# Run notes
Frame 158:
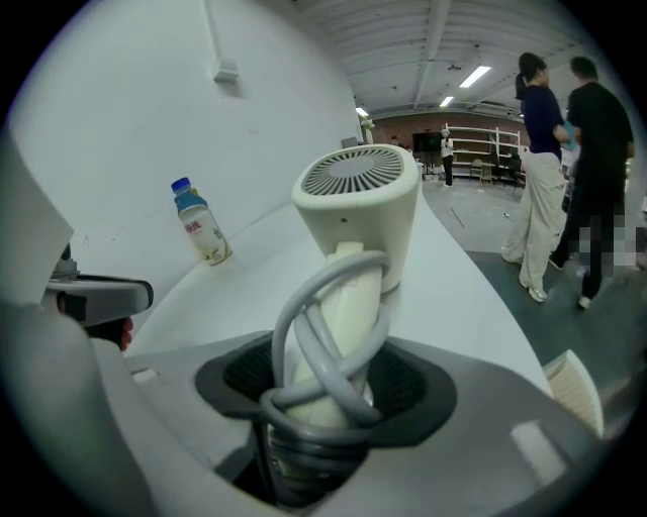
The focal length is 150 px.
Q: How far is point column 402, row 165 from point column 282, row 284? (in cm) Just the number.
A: 18
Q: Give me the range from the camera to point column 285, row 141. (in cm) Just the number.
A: 59
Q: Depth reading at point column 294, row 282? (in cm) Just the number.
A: 20
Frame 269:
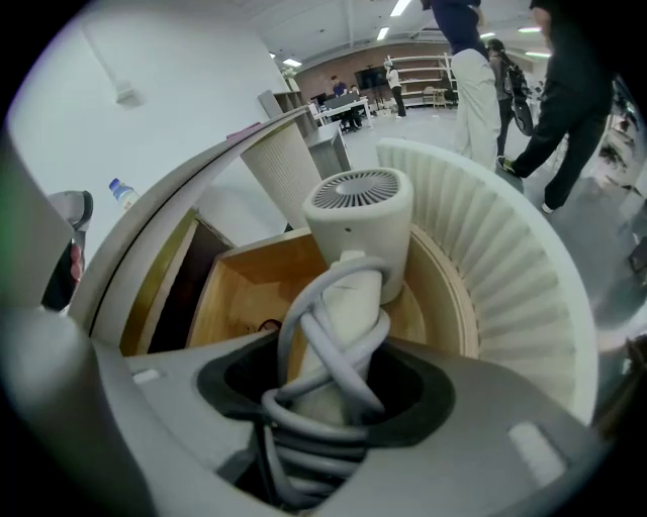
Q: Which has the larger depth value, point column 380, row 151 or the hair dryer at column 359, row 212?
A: point column 380, row 151
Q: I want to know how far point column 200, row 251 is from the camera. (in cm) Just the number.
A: 20
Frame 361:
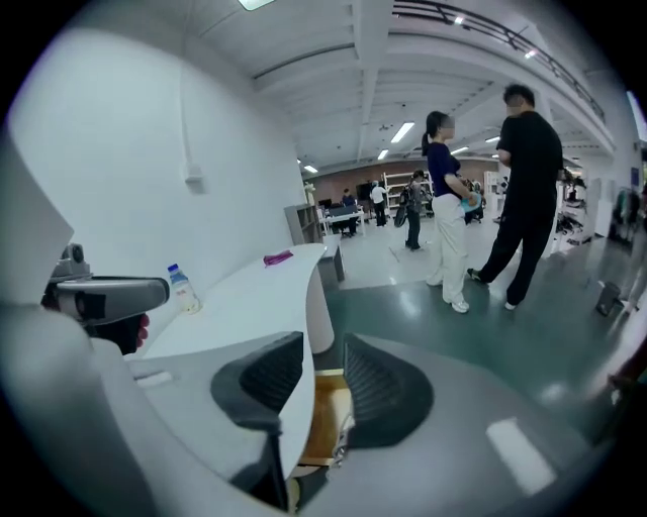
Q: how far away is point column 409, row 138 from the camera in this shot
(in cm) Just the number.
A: 357
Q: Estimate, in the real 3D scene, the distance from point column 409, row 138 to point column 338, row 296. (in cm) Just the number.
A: 503
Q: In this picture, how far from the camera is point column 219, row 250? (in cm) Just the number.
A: 75
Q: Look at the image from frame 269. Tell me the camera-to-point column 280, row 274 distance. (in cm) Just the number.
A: 25
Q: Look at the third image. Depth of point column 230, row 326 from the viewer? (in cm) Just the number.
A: 38
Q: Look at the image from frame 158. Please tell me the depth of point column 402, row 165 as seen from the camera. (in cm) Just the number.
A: 8
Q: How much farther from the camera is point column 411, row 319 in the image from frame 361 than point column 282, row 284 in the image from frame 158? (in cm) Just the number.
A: 95
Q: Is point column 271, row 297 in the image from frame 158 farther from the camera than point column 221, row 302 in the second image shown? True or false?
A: False.
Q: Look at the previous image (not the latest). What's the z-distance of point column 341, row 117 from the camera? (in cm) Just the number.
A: 325
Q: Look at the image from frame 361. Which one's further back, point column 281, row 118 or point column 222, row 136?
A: point column 281, row 118
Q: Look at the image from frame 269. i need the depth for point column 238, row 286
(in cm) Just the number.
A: 26
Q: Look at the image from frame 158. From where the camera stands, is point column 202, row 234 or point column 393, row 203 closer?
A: point column 393, row 203
